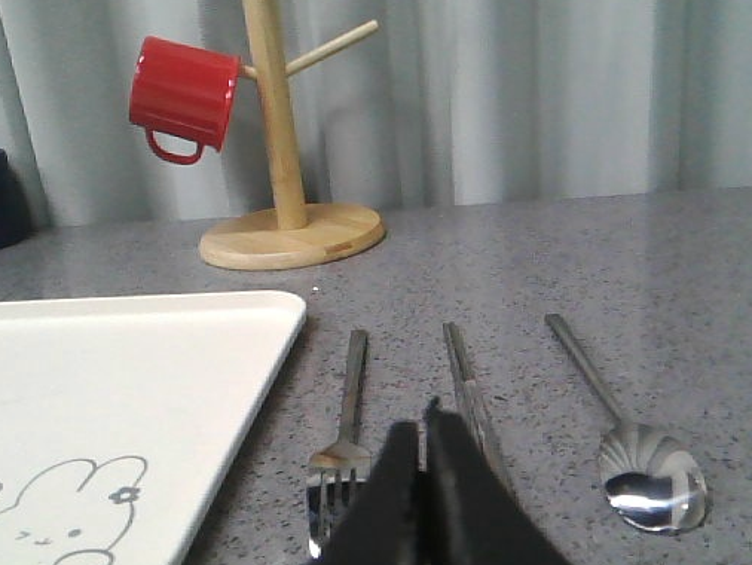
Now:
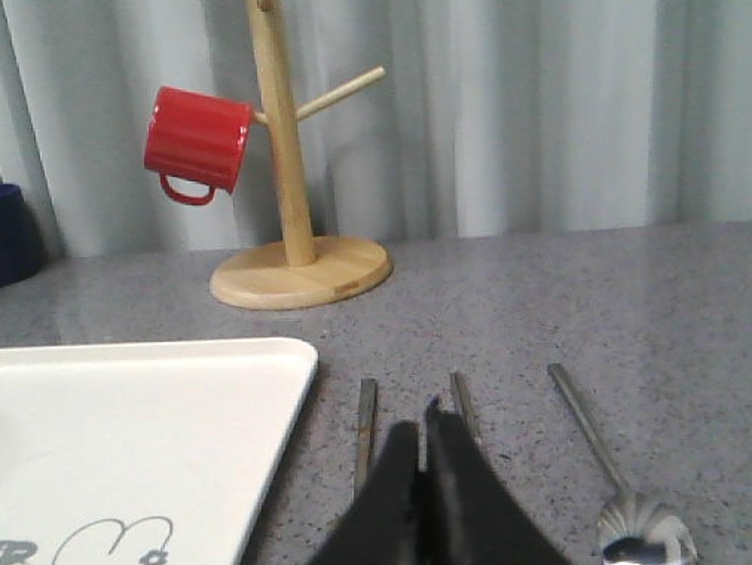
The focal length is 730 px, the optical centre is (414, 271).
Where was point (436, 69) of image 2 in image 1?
[431, 29]
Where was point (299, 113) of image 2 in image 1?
[289, 68]
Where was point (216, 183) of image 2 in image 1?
[203, 139]
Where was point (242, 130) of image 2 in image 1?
[230, 83]
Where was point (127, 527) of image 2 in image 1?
[98, 466]
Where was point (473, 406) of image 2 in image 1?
[467, 353]
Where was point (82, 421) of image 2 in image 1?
[58, 370]
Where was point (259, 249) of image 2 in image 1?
[249, 215]
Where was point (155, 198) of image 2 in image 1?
[145, 169]
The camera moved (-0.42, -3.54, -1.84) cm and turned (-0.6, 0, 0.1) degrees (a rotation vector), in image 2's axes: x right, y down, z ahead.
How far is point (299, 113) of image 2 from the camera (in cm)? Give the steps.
Match in image 1: (289, 68)
Lens distortion: small
Corrected for the turn = (289, 68) rotated by (0.6, 0, -0.1) degrees = (288, 60)
Parallax in y = 60 - 113 = -53 px
Pixels from centre = 60 - 271 = -211 px
Depth = (focal length · move down - pixels from centre · move ahead) / parallax = (730 · (-3.54) - (-211) · (-1.84)) / (-53) = (-2584.2 - 388.24) / (-53) = -2972.44 / (-53) = 56.1 cm
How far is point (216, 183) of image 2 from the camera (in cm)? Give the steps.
Match in image 1: (203, 139)
Lens distortion: small
Corrected for the turn = (203, 139) rotated by (0.6, 0, -0.1) degrees = (202, 131)
Parallax in y = 131 - 183 = -52 px
Pixels from centre = 131 - 271 = -140 px
Depth = (focal length · move down - pixels from centre · move ahead) / parallax = (730 · (-3.54) - (-140) · (-1.84)) / (-52) = (-2584.2 - 257.6) / (-52) = -2841.8 / (-52) = 54.7 cm
